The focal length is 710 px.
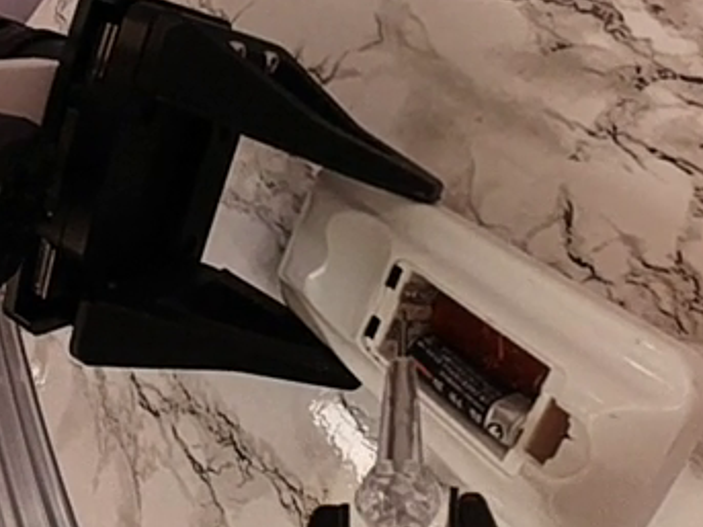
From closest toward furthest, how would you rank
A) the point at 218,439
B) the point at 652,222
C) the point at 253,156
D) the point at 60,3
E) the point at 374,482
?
the point at 374,482
the point at 652,222
the point at 218,439
the point at 253,156
the point at 60,3

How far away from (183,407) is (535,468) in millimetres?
188

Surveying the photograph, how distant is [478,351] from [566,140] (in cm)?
9.9

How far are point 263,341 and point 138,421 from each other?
0.141m

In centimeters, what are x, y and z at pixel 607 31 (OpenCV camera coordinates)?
(8.7, -7.7, 21.9)

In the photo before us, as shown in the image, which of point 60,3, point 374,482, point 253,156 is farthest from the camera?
point 60,3

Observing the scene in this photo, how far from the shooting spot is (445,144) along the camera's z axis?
246 millimetres

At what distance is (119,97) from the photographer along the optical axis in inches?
6.57

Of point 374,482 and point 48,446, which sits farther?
point 48,446

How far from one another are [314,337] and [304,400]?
60mm

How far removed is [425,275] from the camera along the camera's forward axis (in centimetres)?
15.8

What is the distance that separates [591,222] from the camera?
20.4cm

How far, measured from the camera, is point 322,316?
186 mm

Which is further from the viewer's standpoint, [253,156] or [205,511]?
[253,156]

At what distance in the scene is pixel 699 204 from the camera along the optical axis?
18.5 cm

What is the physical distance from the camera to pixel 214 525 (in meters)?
0.254

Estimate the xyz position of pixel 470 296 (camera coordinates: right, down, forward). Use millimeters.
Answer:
(25, 7, 147)

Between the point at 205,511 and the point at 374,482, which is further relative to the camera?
the point at 205,511

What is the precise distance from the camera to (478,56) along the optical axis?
249mm

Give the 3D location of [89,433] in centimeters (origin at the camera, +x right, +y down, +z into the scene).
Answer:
(-12.4, 8.3, 31.6)

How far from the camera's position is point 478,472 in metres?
0.140

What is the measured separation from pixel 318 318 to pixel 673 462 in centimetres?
10.1

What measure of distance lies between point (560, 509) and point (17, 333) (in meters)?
0.353
